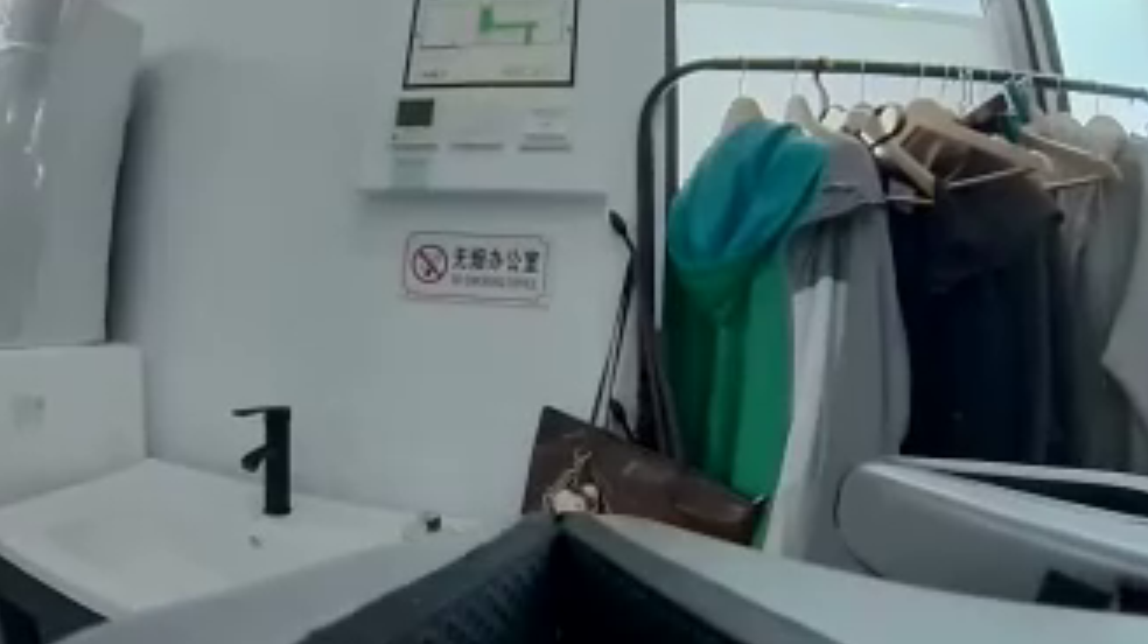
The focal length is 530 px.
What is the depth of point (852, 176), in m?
0.524
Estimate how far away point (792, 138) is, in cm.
62.9
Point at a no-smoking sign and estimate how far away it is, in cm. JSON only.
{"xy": [446, 264], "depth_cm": 86.8}
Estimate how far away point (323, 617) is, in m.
0.064
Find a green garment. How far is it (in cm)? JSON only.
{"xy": [747, 197], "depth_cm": 67.7}
